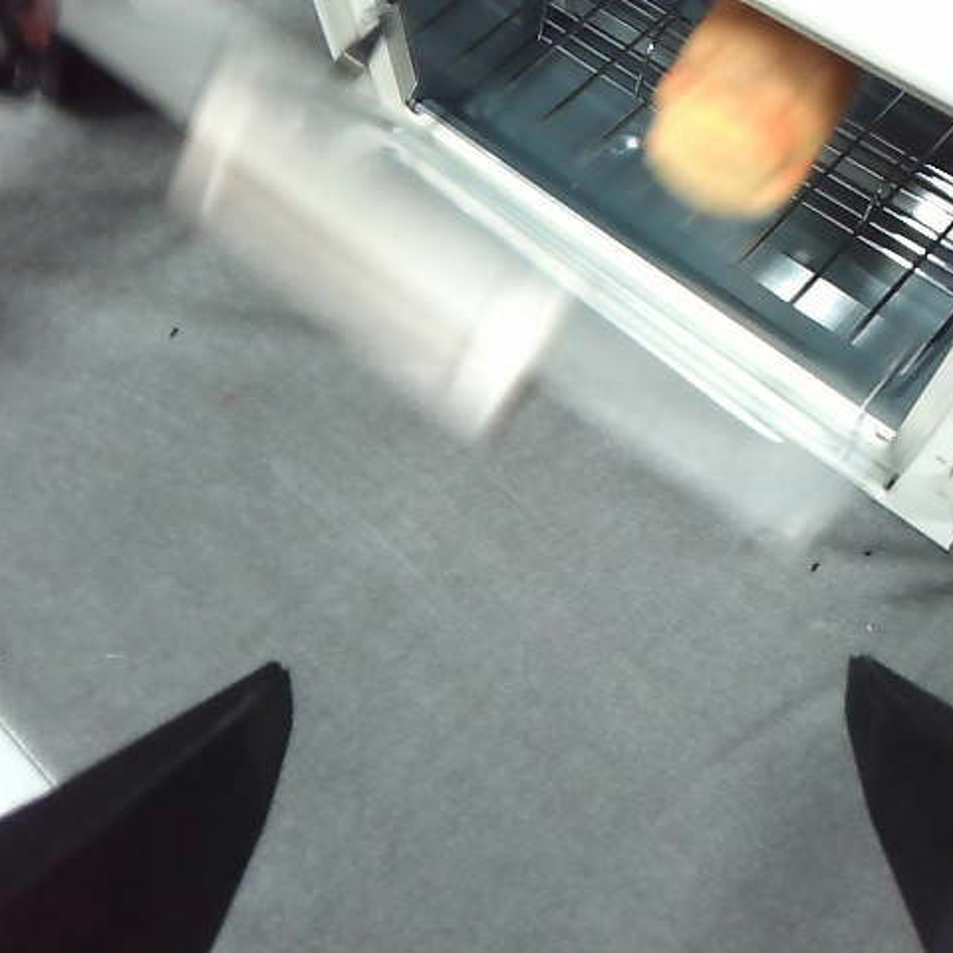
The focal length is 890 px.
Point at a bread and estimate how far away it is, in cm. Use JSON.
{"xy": [753, 98], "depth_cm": 26.3}
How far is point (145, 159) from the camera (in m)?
0.466
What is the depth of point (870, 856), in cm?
32.0
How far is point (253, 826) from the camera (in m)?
0.109
